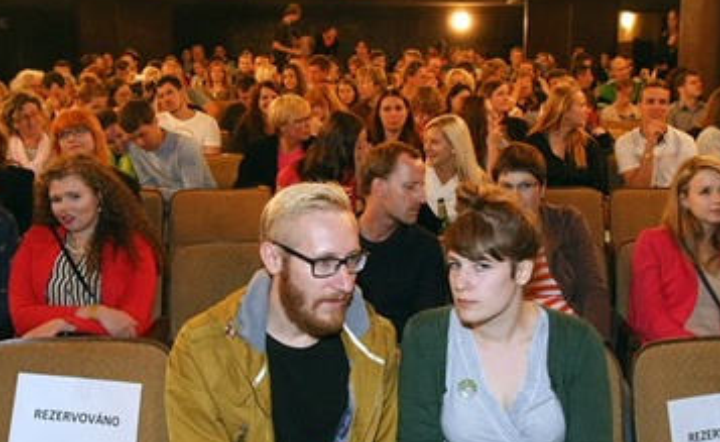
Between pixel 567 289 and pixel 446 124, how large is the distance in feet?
3.81

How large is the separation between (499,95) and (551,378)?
13.7 ft

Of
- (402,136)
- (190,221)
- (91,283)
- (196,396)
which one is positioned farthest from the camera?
(402,136)

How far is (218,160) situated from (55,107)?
218 cm

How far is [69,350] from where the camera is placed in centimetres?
208

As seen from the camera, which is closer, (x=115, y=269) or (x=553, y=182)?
(x=115, y=269)

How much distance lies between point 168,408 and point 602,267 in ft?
6.03

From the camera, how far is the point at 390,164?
2841 millimetres

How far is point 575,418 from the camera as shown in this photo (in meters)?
1.85

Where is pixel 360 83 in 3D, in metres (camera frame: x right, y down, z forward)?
(0.00, -1.52, 9.14)

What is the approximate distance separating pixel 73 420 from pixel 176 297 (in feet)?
3.74

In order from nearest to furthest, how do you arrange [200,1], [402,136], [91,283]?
[91,283] → [402,136] → [200,1]

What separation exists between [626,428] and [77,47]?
601 inches

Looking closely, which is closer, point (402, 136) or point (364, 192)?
point (364, 192)

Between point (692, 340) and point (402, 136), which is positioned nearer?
point (692, 340)

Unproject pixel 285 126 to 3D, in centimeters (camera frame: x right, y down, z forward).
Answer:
(-43, -55, 473)

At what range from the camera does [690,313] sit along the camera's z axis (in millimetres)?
2874

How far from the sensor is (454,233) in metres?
1.92

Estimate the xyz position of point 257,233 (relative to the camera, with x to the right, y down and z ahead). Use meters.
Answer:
(-0.51, 0.06, 4.01)

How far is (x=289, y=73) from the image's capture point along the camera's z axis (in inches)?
265

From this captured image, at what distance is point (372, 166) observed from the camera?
2878 mm

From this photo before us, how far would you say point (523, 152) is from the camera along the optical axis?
9.67 feet

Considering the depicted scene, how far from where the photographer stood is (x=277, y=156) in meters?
4.83
